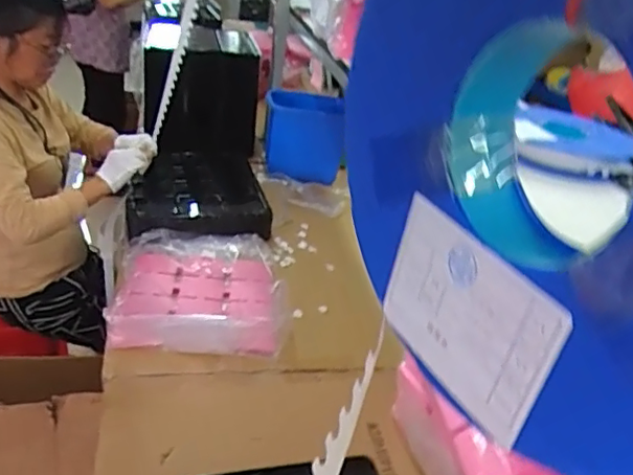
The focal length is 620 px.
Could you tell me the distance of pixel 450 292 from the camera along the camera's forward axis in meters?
0.236

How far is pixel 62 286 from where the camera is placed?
146.3 cm

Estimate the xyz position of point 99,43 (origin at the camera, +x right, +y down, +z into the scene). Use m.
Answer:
(-0.943, -0.844, 2.685)

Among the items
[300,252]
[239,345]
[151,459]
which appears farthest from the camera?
[300,252]

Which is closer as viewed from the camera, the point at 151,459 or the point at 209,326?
the point at 151,459

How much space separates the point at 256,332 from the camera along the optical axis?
1.090 m

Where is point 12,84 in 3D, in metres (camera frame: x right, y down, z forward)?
(-0.658, -0.331, 1.330)

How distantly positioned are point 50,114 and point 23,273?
373 mm

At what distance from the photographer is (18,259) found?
4.681ft

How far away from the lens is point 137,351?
3.581 ft

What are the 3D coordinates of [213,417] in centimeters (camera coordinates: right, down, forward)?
(-16.5, 29.0, 99.5)

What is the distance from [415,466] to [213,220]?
731 mm

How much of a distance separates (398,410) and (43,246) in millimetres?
923

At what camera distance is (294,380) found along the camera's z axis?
1.081 meters

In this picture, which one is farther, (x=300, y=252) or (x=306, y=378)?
(x=300, y=252)

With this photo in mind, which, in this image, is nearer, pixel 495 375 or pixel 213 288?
pixel 495 375

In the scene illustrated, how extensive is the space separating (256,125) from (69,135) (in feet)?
2.979

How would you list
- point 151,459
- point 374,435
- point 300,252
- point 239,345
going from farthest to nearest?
point 300,252, point 239,345, point 374,435, point 151,459

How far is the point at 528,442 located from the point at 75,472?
1.140 meters

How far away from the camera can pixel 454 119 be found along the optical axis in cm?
22.9

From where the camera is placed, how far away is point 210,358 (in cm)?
111.5

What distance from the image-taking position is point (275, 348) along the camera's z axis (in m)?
1.138

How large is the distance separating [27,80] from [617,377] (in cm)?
137.9
